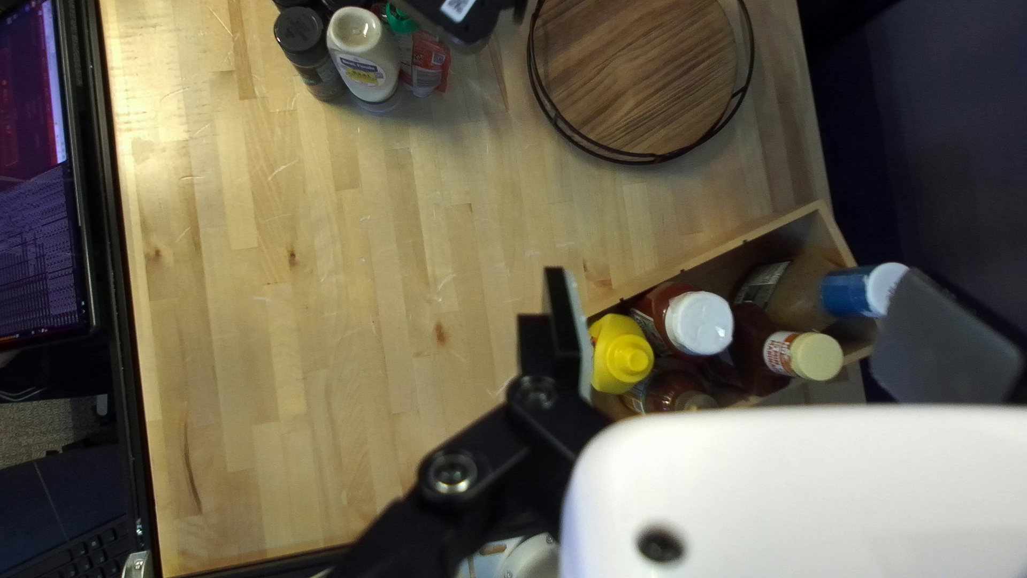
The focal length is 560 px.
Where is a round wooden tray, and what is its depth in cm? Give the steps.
Location: (642, 76)
Opposite edges: (530, 82), (749, 82)
Size in pixels = 749 - 530 = 219 px
Physical size ~ 24.1 cm
Distance = focal length * physical size / size in pixels = 560 * 24.1 / 219 = 61.6 cm
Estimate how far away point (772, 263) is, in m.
0.570
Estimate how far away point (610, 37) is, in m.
0.604
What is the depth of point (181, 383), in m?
0.570
